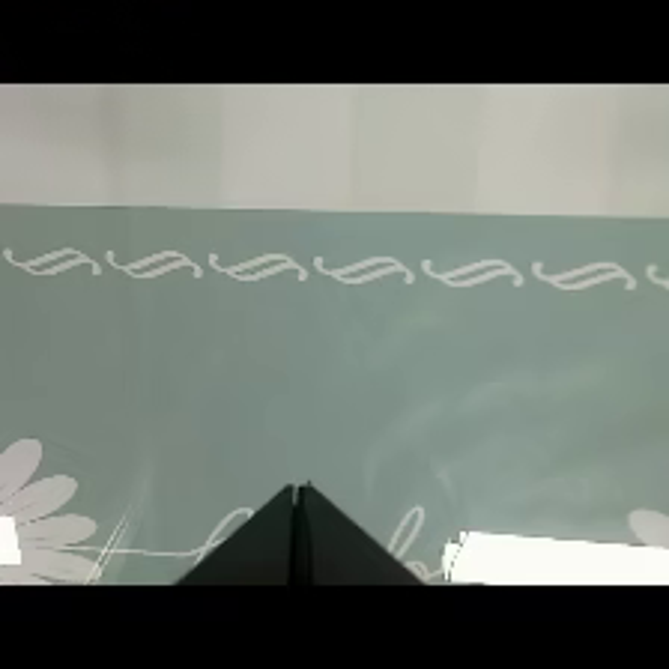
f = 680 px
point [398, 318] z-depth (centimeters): 25.4
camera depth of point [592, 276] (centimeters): 24.5
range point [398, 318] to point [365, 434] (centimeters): 4.9
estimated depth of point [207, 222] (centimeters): 24.5
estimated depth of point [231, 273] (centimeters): 25.1
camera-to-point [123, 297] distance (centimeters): 25.6
